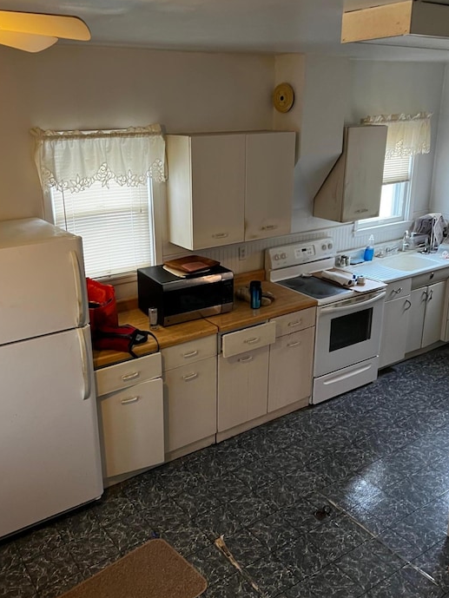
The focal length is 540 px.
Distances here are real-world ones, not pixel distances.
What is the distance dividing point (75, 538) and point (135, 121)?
2.48 m

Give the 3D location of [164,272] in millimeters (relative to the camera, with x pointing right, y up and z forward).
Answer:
(-393, 178, 3538)

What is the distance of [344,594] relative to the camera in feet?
8.61

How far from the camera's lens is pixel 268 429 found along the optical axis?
3.90 metres

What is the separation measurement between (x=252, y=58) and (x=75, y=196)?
1640 mm

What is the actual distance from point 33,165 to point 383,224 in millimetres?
3304

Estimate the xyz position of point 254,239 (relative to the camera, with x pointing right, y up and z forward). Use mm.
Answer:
(216, 434, 3958)

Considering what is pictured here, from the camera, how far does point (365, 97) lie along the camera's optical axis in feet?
14.7

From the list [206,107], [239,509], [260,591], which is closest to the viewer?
[260,591]

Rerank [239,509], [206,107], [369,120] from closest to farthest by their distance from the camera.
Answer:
1. [239,509]
2. [206,107]
3. [369,120]

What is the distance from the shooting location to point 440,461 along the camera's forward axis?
3.58 m

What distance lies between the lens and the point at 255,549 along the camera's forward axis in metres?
2.87

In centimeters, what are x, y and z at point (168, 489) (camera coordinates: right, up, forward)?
(-33, -114, 329)

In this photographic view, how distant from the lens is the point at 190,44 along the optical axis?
10.4ft

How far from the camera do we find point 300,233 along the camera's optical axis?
4490mm

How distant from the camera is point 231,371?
11.8ft

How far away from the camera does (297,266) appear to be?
4.45 meters

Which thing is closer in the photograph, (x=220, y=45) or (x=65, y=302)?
(x=65, y=302)

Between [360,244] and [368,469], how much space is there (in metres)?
2.17

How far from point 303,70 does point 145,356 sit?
7.45ft

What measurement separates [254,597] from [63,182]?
2.44 metres

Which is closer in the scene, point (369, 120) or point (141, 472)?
point (141, 472)

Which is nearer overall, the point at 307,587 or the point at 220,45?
the point at 307,587
